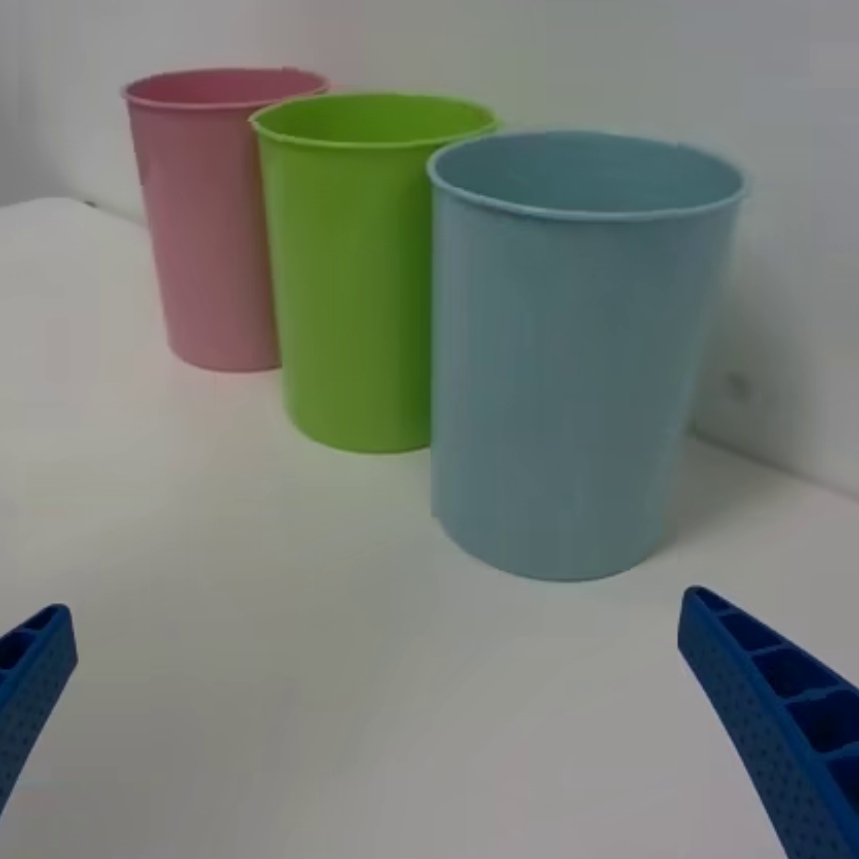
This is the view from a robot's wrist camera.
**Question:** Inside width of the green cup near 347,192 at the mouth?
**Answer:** 16 centimeters

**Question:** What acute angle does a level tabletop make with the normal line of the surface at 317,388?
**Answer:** 2°

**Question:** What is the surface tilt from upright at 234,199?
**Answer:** 3°

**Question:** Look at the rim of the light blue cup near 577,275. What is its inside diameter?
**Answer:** 16 centimeters

